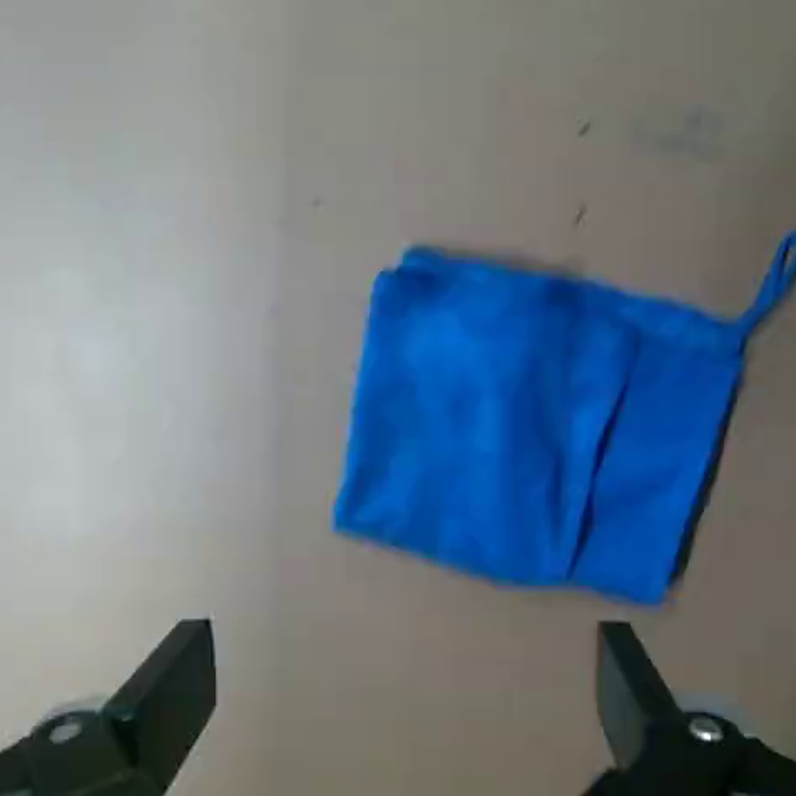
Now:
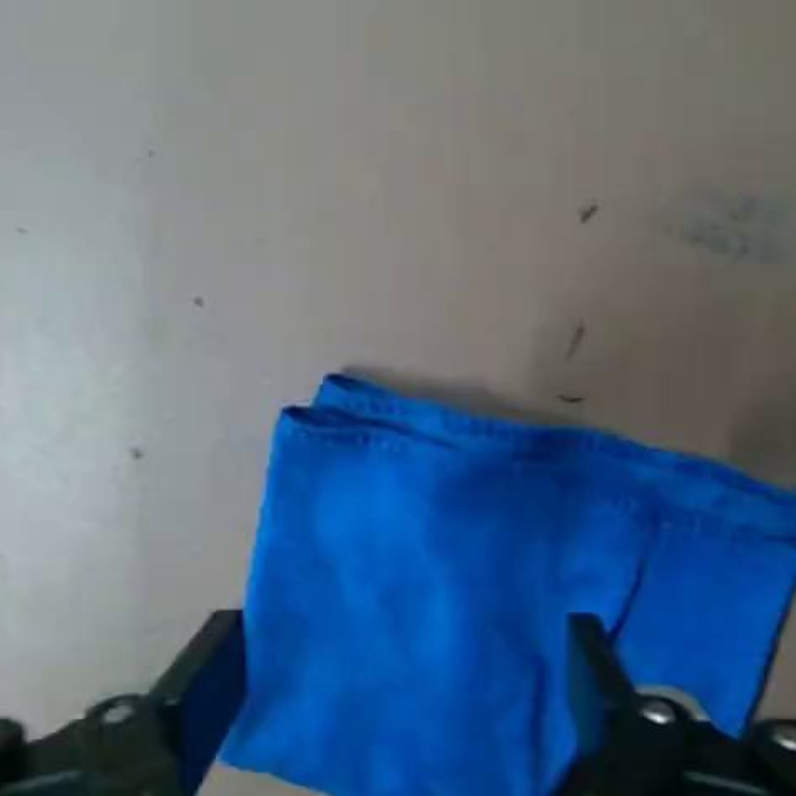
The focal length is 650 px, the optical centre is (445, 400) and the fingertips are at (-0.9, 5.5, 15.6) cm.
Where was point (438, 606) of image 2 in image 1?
[486, 407]
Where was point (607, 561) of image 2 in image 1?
[603, 373]
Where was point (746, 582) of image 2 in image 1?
[700, 385]
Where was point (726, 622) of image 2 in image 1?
[687, 414]
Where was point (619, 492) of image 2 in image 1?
[611, 323]
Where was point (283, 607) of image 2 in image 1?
[378, 413]
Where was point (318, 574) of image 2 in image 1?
[403, 389]
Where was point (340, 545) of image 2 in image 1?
[418, 367]
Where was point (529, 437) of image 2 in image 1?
[548, 286]
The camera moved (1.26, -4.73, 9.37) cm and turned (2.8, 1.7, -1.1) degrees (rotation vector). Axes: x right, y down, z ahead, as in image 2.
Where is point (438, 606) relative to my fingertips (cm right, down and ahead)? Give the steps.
In image 1: (486, 407)
Lens distortion: small
Without the rotation = (486, 407) rotated by (-2.8, -1.7, 1.1) degrees = (466, 439)
Parallax in y = 439 − 606 = -167 px
Pixels from centre = 439 − 400 = 39 px
Depth = (focal length × move down − pixels from centre × move ahead) / parallax = (650 × (-4.73) − 39 × 9.37) / (-167) = (-3074.5 − 365.43) / (-167) = -3439.93 / (-167) = 20.6 cm
Right of the camera = (x − centre x) × depth / focal length = (438 − 445) × 20.6 / 650 = -0.2 cm
Down from the camera = (y − centre y) × depth / focal length = (606 − 400) × 20.6 / 650 = 6.5 cm
From the fingertips = (right, down, depth) − fingertips = (-0.2, 6.5, 20.6) − (-0.9, 5.5, 15.6) = (0.7, 1.0, 5.0) cm
If I closed now, would that point be between the fingertips? no
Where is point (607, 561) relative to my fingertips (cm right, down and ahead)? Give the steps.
In image 1: (603, 373)
Lens distortion: small
Without the rotation = (603, 373) rotated by (-2.8, -1.7, 1.1) degrees = (583, 408)
Parallax in y = 408 − 561 = -153 px
Pixels from centre = 408 − 400 = 8 px
Depth = (focal length × move down − pixels from centre × move ahead) / parallax = (650 × (-4.73) − 8 × 9.37) / (-153) = (-3074.5 − 74.96) / (-153) = -3149.46 / (-153) = 20.6 cm
Right of the camera = (x − centre x) × depth / focal length = (607 − 445) × 20.6 / 650 = 5.1 cm
Down from the camera = (y − centre y) × depth / focal length = (561 − 400) × 20.6 / 650 = 5.1 cm
From the fingertips = (right, down, depth) − fingertips = (5.1, 5.1, 20.6) − (-0.9, 5.5, 15.6) = (6.0, -0.4, 5.0) cm
If I closed now, would that point be between the fingertips? no
